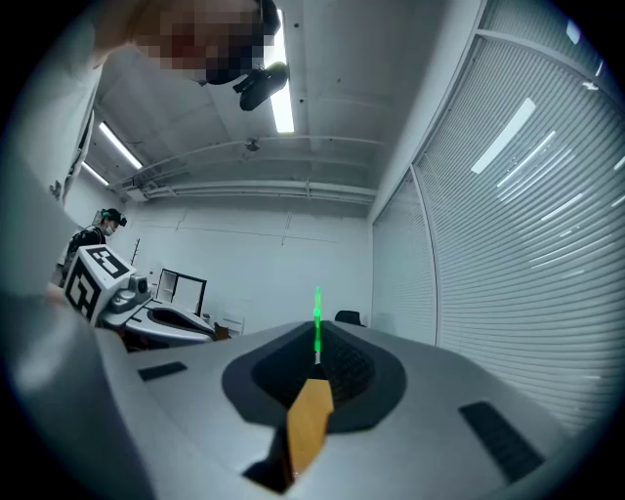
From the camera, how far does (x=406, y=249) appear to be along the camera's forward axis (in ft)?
3.641

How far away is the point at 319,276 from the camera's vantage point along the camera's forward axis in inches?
83.17

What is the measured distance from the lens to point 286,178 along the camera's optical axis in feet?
8.285

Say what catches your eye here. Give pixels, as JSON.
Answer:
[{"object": "stick", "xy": [317, 317]}]

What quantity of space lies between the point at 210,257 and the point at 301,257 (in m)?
1.609

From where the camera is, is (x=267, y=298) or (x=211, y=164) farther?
(x=211, y=164)

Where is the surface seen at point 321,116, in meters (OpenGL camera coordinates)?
(0.092, 2.037, -1.820)

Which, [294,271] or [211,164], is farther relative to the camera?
[211,164]

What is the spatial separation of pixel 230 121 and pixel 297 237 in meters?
2.412

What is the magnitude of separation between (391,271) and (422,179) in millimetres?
875

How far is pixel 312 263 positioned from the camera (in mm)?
2183

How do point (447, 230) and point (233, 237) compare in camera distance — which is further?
point (233, 237)

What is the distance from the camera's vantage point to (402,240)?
118.9 cm

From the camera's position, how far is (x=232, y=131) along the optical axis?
2.059 meters

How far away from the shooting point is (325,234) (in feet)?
7.675

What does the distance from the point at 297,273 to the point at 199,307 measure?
1362mm

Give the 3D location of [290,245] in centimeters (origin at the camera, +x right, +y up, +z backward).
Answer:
(-39.7, 4.9, -229.0)

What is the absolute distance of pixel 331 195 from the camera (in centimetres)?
210.8
